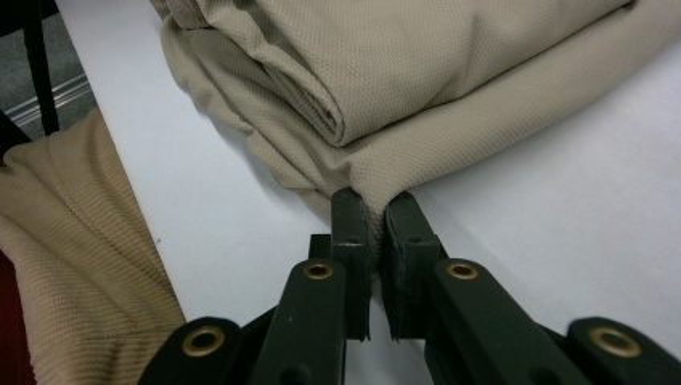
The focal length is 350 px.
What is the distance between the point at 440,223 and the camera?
0.119 metres

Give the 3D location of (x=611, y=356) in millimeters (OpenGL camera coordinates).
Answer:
(39, -24, -50)

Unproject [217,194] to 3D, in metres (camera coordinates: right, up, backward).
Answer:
(-0.045, -0.001, -0.129)

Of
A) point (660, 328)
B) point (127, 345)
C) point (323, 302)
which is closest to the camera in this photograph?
point (323, 302)

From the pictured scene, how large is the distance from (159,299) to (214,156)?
0.115 metres

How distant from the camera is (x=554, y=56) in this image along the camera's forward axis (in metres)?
0.118

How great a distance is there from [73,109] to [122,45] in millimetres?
1148

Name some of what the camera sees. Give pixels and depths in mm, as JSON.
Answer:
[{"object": "ribbed beige sleeve", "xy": [65, 241], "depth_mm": 217}, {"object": "cloth", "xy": [402, 66], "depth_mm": 94}]

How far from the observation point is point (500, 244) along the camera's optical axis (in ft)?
0.368

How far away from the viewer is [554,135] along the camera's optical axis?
0.114m

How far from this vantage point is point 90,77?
16.7 centimetres

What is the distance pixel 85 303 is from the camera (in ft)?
0.561

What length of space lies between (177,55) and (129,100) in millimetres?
30

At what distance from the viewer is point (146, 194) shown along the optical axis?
133 millimetres

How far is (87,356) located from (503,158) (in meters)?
0.193

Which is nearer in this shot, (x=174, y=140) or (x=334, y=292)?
(x=334, y=292)

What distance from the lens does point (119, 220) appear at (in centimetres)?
22.2

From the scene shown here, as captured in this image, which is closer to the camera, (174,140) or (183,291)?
(183,291)
